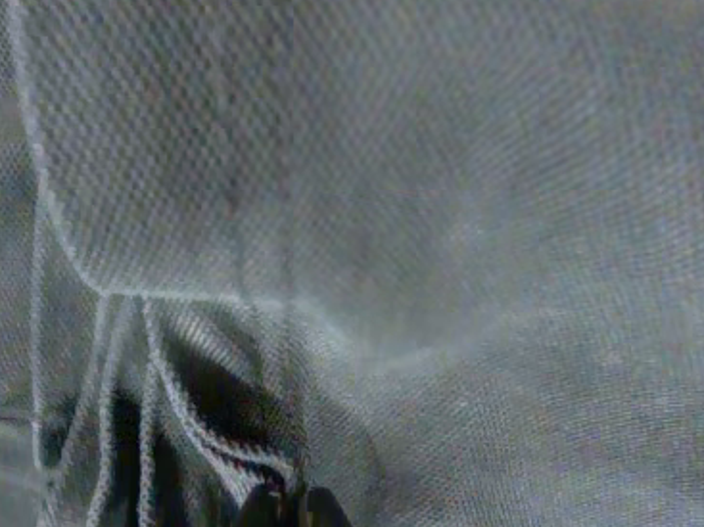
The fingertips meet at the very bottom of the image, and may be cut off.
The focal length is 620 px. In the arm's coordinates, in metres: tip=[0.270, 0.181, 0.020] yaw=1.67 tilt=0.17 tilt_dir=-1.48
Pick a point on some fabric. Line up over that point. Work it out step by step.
Fabric: pixel (405, 225)
Spot straight below the gripper: (301, 455)
Gap right in the image ≈ 0.014 m
Gap up in the image ≈ 0.042 m
Image right, in the arm's axes = (cos(yaw), sin(yaw)) = (cos(1.67), sin(1.67)) = (-0.099, 0.995)
Image up, in the arm's axes = (-sin(yaw), cos(yaw)) = (-0.995, -0.099)
Move = gap right * image right + gap up * image up = 0.014 * (-0.099, 0.995) + 0.042 * (-0.995, -0.099) = (-0.043, 0.010) m
Target = tip + move = (0.270, 0.181) + (-0.043, 0.010) = (0.227, 0.191) m
Distance to move = sqrt((-0.043)^2 + 0.010^2) = 0.044 m
Already lined up (within 0.02 m)? 0.044 >= 0.02, so no
